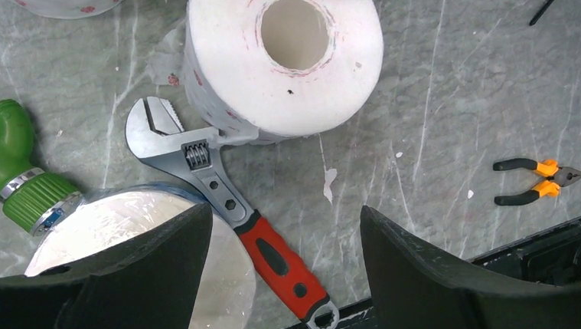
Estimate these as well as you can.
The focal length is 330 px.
The camera sees the point at x=27, y=64 at a depth of 9.4 inches.
Of the point at x=79, y=91 and the point at x=350, y=26, nearest the camera position is the point at x=350, y=26.
Looking at the point at x=372, y=189 and the point at x=207, y=172, the camera sits closer to the point at x=207, y=172.
